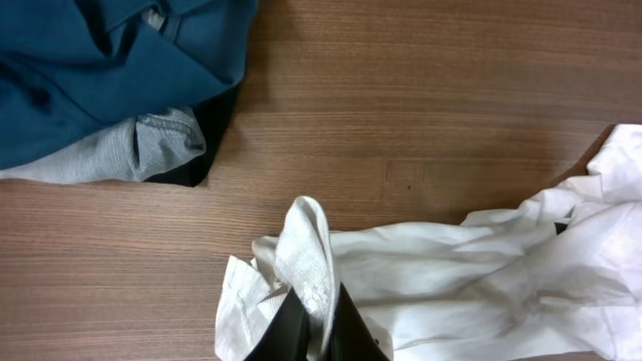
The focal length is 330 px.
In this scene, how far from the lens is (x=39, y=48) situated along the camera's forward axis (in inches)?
7.66

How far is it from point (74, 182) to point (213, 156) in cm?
10.6

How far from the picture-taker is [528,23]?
318 mm

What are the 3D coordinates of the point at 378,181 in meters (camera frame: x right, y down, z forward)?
(0.054, 0.000, 0.309)

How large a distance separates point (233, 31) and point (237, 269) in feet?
0.634

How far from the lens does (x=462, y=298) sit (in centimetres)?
28.9

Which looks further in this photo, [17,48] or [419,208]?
[419,208]

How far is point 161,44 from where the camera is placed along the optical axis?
8.28 inches

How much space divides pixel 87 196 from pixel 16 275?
9.4cm

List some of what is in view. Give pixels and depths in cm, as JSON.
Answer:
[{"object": "pale grey-blue garment", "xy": [131, 150], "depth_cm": 22.8}]

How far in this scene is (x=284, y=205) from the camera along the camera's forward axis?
30.4cm

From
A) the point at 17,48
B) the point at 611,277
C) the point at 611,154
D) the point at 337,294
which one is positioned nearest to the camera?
the point at 337,294

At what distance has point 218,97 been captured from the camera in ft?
0.928

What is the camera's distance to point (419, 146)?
311 mm

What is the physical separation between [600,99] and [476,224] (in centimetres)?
18.2

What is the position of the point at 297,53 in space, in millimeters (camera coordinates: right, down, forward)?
(-23, -120, 305)

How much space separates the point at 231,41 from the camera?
0.242 m

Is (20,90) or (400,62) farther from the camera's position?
(400,62)
